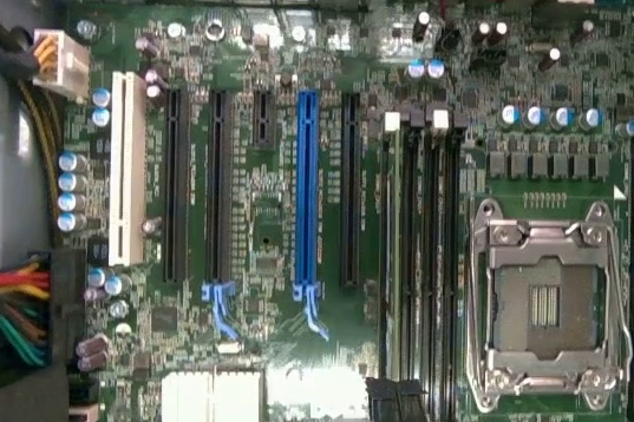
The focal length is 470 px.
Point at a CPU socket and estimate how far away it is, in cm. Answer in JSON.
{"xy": [547, 304], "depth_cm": 22.7}
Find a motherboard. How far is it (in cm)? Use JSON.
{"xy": [268, 238], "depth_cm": 22.2}
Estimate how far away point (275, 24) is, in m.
0.223
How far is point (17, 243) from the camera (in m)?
0.198
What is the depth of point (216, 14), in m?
0.222
